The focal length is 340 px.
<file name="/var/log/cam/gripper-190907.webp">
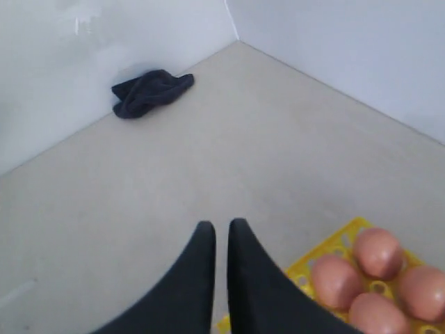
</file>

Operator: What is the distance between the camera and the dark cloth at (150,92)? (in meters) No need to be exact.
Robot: About 0.80 metres
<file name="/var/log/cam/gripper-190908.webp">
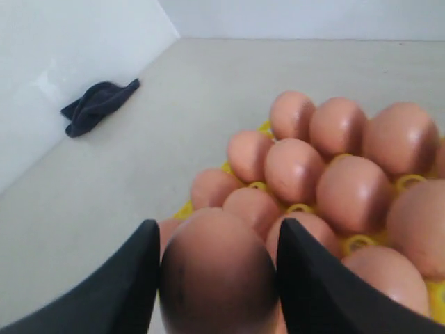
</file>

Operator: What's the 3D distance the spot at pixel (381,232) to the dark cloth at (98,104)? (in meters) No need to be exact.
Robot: About 0.72 metres
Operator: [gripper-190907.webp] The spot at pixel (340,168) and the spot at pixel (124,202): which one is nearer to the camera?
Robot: The spot at pixel (340,168)
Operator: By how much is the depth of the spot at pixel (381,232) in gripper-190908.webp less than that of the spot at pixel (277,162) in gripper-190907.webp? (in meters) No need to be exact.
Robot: 0.34 metres
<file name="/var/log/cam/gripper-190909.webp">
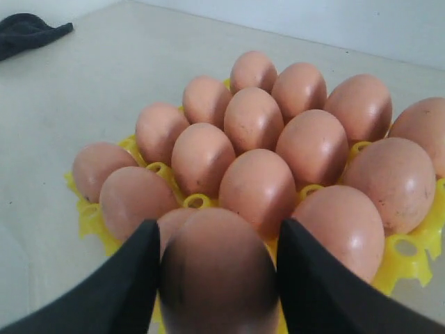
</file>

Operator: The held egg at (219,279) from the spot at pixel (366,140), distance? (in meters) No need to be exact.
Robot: About 0.16 metres
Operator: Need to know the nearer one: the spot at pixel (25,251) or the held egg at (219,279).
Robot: The held egg at (219,279)
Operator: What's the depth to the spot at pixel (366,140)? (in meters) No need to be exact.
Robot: About 0.22 metres
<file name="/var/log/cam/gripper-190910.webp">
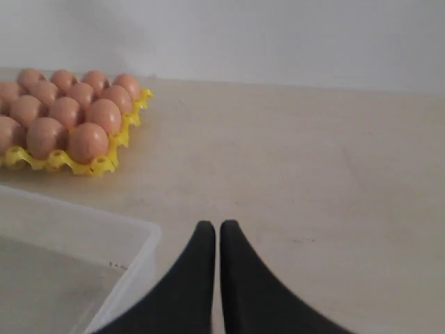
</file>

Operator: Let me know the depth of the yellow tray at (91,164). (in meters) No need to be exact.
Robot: About 0.40 metres
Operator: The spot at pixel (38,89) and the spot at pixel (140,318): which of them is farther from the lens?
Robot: The spot at pixel (38,89)
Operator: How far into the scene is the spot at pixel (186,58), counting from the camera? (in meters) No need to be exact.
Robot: About 0.66 metres
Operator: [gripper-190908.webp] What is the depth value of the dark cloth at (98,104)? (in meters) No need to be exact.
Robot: About 0.79 metres
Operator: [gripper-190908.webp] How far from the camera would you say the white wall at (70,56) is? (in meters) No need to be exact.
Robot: About 0.81 metres
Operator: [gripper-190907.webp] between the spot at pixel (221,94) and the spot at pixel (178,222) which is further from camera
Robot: The spot at pixel (221,94)
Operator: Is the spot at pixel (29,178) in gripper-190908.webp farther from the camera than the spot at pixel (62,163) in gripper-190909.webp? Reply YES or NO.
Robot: YES
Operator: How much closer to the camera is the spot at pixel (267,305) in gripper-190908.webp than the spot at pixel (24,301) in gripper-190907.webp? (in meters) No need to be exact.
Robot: 0.41 metres
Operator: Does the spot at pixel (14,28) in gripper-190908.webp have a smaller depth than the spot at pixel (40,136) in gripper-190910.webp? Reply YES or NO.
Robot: NO
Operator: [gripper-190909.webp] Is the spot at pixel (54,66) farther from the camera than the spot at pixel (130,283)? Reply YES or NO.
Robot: YES
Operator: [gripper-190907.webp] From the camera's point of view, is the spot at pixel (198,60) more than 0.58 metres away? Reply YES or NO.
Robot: YES
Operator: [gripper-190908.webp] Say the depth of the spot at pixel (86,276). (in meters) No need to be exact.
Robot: About 0.39 metres
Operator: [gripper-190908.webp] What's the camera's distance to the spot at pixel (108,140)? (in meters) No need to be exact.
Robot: About 0.69 metres
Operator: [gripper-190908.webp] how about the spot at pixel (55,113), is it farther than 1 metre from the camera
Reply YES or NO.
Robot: NO
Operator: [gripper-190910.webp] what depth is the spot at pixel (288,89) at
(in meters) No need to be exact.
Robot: About 0.66 metres
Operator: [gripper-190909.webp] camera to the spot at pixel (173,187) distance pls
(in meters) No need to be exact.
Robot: About 0.22 metres
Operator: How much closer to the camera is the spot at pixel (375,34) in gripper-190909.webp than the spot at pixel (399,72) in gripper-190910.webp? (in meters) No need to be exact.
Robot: 0.24 metres
